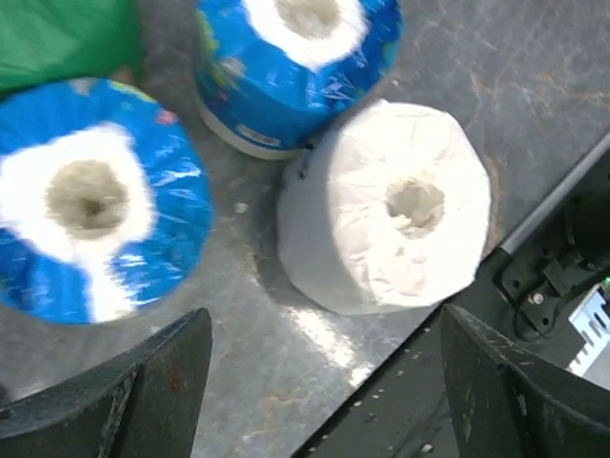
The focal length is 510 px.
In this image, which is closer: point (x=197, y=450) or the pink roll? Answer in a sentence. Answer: I can't answer that: there isn't a pink roll in the photo.
Quick one: depth of the green roll? Answer in a sentence. Answer: The z-distance from the camera to the green roll is 21.5 centimeters.
The white roll at (x=389, y=210) is how far from the camera? Answer in a sentence. Answer: The depth at the white roll at (x=389, y=210) is 28.5 centimeters.
